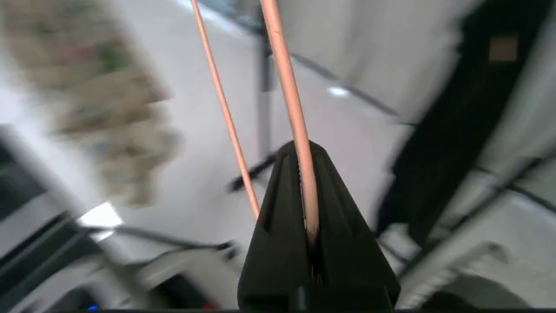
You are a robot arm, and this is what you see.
Measure how far point x=80, y=234 and point x=171, y=83 are from each other. (Unit: meters) 1.41
Estimate the true distance between point x=220, y=168 and point x=424, y=89. (Unit: meters) 1.06
Along the viewing direction, how far away is point x=171, y=83 (meters)? 1.67
Could you estimate how far point x=80, y=234 is from the camera (meters)? 0.41
I want the one farther from the camera, point x=187, y=37 or point x=424, y=89. point x=187, y=37
What depth does the camera see point x=373, y=96 at (meters)? 1.60
Under 0.6 m from the camera, point x=186, y=262? no
Point x=220, y=168 is how far from the camera (meters)? 1.33
